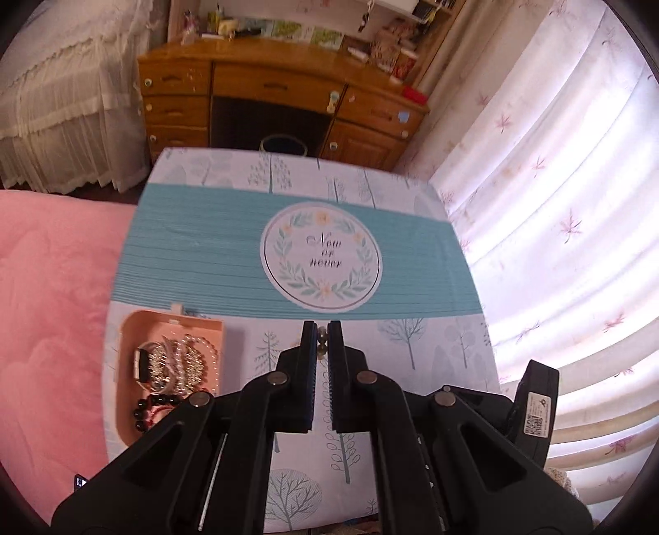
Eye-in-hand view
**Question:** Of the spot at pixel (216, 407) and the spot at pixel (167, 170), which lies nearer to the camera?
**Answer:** the spot at pixel (216, 407)

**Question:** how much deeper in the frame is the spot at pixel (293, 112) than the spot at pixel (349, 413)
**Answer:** 82.3 centimeters

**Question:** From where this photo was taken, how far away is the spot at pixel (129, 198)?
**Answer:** 100.2 centimeters

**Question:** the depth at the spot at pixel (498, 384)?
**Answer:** 37.9 centimeters

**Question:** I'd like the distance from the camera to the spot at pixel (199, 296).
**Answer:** 32.2 centimeters

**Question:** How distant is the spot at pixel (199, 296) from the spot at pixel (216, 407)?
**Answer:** 29.4 centimeters

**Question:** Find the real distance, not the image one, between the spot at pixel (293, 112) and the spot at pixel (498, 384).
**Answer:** 109.7 centimeters

